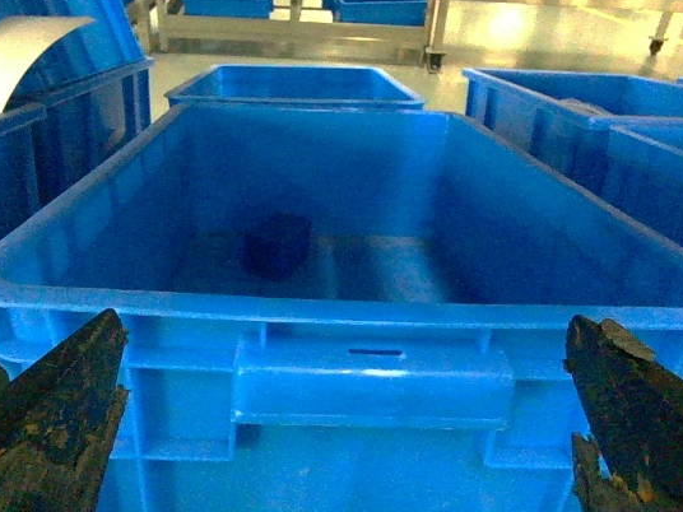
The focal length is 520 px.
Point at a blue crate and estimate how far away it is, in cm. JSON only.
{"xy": [330, 85], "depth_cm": 97.4}
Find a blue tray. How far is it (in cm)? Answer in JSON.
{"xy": [472, 339], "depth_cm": 19.3}
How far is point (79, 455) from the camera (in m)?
0.08
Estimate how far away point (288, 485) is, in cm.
22.6
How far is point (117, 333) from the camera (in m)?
0.10
